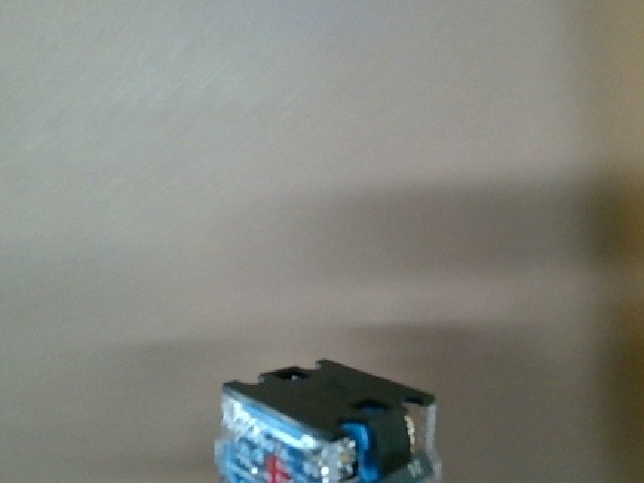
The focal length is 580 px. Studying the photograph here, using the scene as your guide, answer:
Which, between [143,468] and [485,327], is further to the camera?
[143,468]

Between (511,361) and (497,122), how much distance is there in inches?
3.15

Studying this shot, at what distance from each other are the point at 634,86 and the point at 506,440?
12.4 centimetres

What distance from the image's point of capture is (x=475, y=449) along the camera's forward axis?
198mm

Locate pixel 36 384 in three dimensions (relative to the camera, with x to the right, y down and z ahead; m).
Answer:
(-0.105, 0.052, 0.213)

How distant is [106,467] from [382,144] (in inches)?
6.15

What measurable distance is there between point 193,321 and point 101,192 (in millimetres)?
53

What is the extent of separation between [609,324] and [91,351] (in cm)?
18.1

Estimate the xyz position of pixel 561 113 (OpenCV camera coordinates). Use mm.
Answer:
(75, -40, 177)

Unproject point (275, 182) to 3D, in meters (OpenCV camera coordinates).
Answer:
(-0.015, -0.019, 0.192)

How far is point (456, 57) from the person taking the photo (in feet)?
0.59

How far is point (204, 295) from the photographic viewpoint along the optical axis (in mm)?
200

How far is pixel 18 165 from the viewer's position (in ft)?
0.66

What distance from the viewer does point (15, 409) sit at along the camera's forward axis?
0.22 meters

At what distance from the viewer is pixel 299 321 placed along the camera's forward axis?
0.20 meters

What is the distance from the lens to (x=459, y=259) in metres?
0.19

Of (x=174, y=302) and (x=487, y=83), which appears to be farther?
(x=174, y=302)

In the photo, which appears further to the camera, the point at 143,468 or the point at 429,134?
the point at 143,468

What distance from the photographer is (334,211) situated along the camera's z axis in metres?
0.19

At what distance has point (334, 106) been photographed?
7.32 inches
